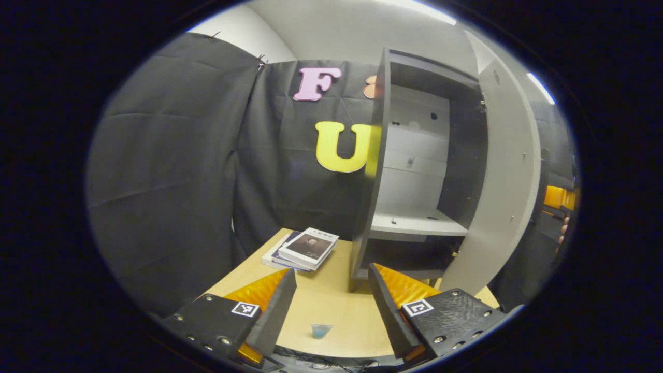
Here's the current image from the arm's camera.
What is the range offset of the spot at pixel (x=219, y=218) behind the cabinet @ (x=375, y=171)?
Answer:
33.4 centimeters
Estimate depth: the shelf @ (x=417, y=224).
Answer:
49.0 centimeters
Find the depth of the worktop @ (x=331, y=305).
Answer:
46.2 centimeters
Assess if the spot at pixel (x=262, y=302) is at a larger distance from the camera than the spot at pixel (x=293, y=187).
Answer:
no
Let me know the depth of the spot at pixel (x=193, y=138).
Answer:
69.1 centimeters
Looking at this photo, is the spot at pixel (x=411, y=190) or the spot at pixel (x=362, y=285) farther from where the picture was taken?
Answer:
the spot at pixel (x=411, y=190)
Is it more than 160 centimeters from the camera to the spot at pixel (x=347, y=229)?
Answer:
no
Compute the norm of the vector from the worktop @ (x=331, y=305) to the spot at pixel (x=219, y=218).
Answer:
77.0 centimeters
